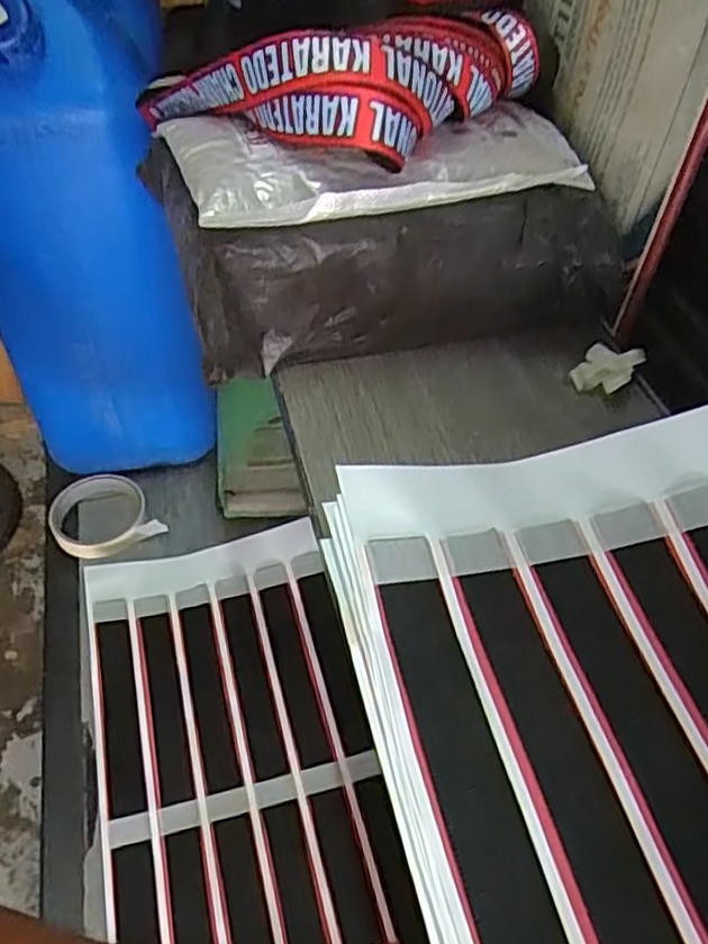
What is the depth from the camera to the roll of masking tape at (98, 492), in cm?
70.5
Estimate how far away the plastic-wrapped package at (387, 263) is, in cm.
43.7
